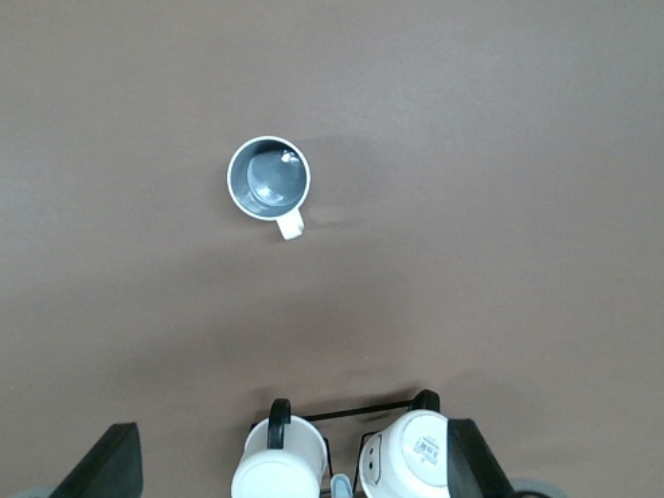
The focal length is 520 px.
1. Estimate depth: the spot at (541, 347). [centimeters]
63.4 centimeters
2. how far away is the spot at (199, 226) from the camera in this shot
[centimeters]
62.0 centimeters
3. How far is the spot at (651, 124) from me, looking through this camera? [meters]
0.589 meters
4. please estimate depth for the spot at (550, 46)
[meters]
0.578 meters
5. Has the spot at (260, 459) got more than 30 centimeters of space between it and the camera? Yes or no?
yes
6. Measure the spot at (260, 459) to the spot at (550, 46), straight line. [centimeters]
54.1 centimeters
